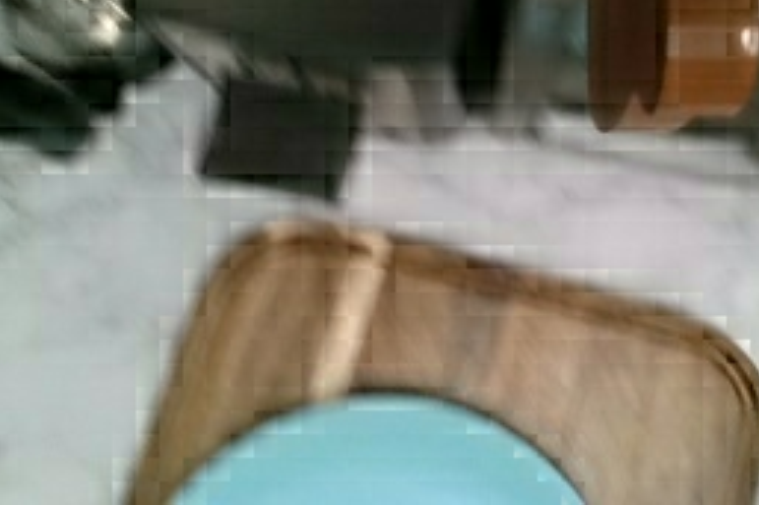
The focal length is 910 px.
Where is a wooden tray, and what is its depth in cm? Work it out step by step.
Location: (341, 311)
Opposite edges: (175, 364), (751, 364)
Size in pixels = 751 - 175 = 576 px
Physical size ≈ 30.2 cm
Distance from the camera = focal length * physical size / size in pixels = 910 * 30.2 / 576 = 47.7 cm
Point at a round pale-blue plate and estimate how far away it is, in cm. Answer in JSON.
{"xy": [370, 450], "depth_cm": 46.2}
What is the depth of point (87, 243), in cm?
50.3
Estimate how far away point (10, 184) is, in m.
0.507
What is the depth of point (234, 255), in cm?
49.0
